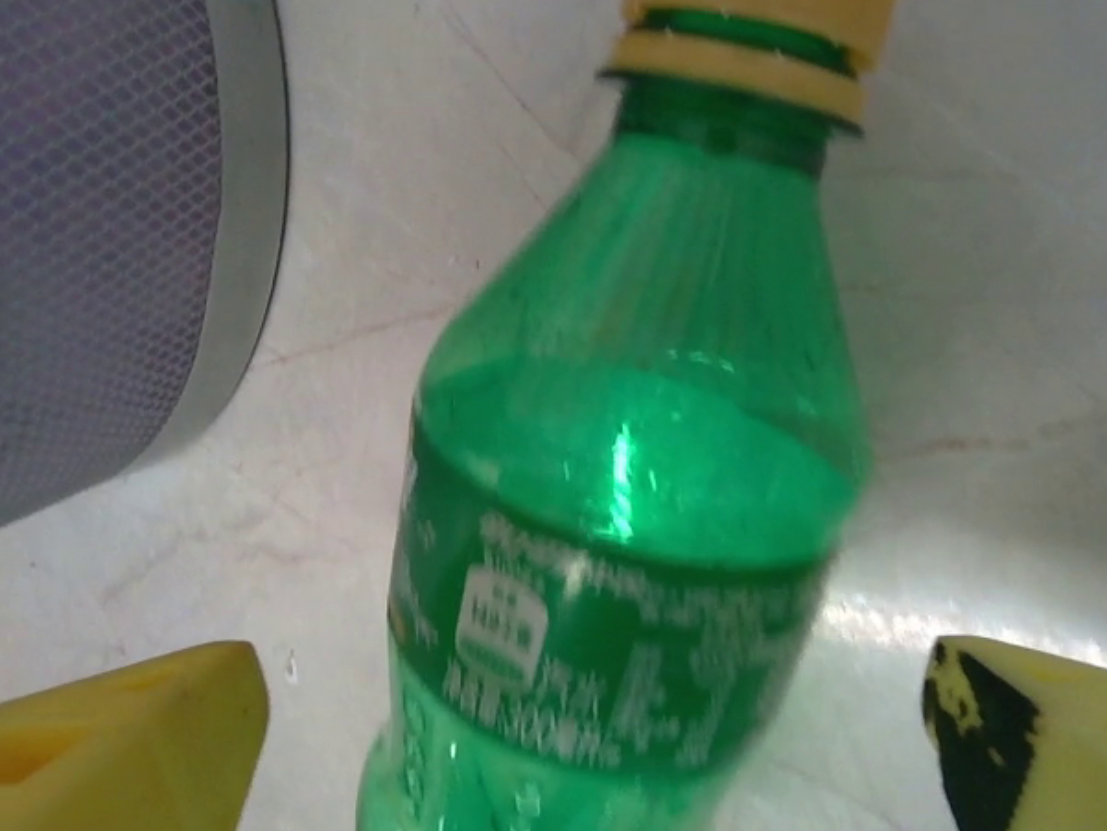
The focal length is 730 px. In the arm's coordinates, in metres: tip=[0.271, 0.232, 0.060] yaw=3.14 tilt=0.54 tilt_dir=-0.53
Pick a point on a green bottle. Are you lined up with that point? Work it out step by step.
Green bottle: pixel (627, 568)
Spot straight below the gripper: (592, 677)
Error right in the picture ≈ 0.009 m
Error up in the picture ≈ 0.021 m
Picture right, in the arm's axes = (cos(yaw), sin(yaw)) = (cos(3.14), sin(3.14)) = (-1.000, 0.002)
Picture up, in the arm's axes = (-sin(yaw), cos(yaw)) = (-0.002, -1.000)
Move = error right × picture right + error up × picture up = 0.009 × (-1.000, 0.002) + 0.021 × (-0.002, -1.000) = (-0.009, -0.021) m
Target = tip + move = (0.271, 0.232) + (-0.009, -0.021) = (0.262, 0.211) m
Distance to move = √((-0.009)² + (-0.021)²) = 0.023 m
Lined up (within 0.02 m)? 0.023 ≥ 0.02, so no
